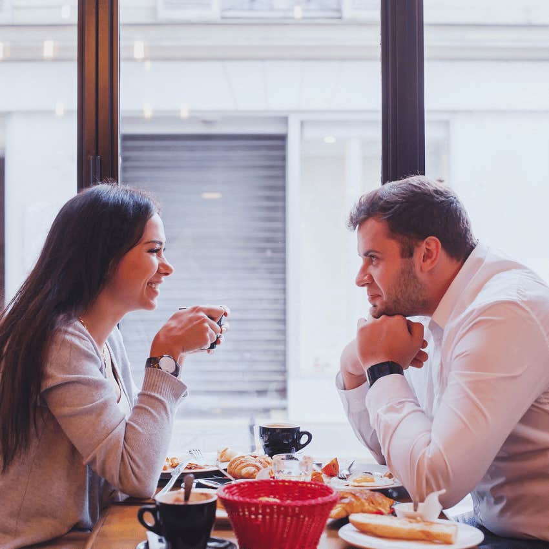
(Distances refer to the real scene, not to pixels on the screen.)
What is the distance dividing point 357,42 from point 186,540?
6.29 ft

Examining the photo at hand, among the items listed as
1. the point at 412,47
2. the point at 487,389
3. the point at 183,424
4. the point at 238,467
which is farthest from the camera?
the point at 183,424

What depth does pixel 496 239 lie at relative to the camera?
227cm

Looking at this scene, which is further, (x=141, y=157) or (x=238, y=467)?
(x=141, y=157)

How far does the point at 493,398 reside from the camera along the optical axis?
1257mm

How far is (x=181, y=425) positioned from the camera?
2676 millimetres

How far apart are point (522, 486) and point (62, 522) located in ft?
3.24

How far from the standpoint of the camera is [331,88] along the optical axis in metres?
2.79

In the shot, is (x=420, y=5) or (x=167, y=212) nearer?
(x=420, y=5)

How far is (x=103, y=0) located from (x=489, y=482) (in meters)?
1.85

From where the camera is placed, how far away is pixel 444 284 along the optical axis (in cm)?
164

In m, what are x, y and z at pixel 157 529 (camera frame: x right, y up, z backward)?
(-0.18, -0.40, -1.03)

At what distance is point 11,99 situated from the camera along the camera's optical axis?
246 centimetres

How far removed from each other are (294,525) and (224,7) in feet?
6.58

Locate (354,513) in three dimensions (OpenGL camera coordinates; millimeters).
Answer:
(148, -444, -1227)

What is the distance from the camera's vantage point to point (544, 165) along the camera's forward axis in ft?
7.70

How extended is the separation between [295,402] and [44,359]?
5.37ft

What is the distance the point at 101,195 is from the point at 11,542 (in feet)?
2.68

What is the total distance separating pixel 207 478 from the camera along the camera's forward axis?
156 centimetres

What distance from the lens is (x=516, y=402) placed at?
1.28 meters

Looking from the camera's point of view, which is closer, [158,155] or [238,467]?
[238,467]

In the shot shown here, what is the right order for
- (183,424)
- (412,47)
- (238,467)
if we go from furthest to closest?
(183,424) → (412,47) → (238,467)

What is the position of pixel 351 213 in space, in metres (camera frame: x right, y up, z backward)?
(0.21, 0.17, -1.80)
